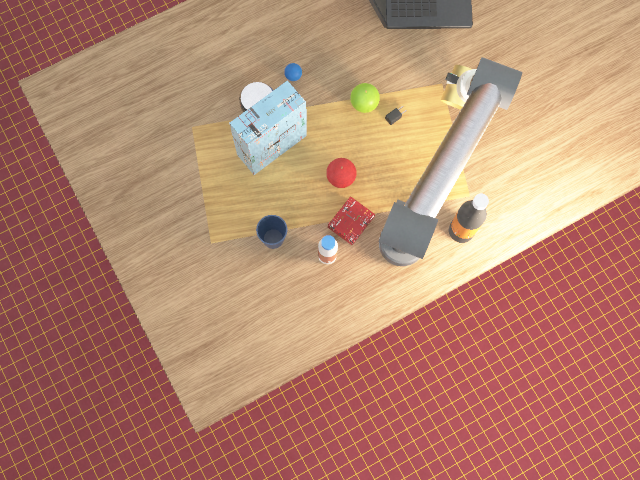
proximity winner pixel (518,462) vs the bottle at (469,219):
The bottle at (469,219).
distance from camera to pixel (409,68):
6.6 feet.
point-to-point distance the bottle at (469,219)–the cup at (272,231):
1.5 feet.
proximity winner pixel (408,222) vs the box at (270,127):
Pixel (408,222).
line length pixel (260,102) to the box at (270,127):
0.2 feet.
